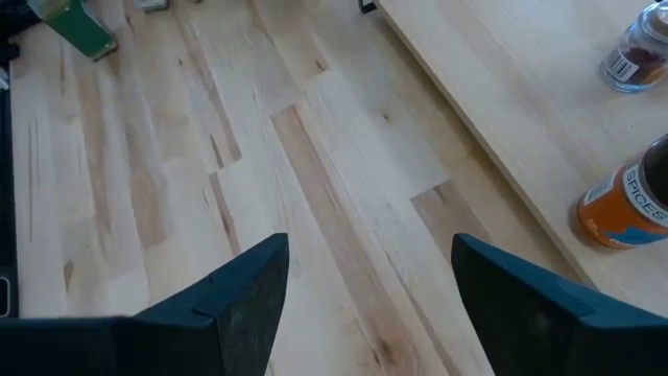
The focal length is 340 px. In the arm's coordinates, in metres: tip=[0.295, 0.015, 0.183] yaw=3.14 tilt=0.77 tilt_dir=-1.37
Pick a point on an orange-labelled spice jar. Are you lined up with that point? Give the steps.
Orange-labelled spice jar: pixel (622, 207)
Spot straight below the gripper: (396, 297)
Error right in the picture ≈ 0.131 m
Error up in the picture ≈ 0.037 m
Picture right, in the arm's axes = (cos(yaw), sin(yaw)) = (cos(3.14), sin(3.14)) = (-1.000, 0.002)
Picture up, in the arm's axes = (-sin(yaw), cos(yaw)) = (-0.002, -1.000)
Move = error right × picture right + error up × picture up = 0.131 × (-1.000, 0.002) + 0.037 × (-0.002, -1.000) = (-0.131, -0.037) m
New position = tip + move = (0.295, 0.015) + (-0.131, -0.037) = (0.164, -0.022) m
Length of the move = √((-0.131)² + (-0.037)²) = 0.136 m
Lined up (within 0.02 m)? 0.136 ≥ 0.02, so no
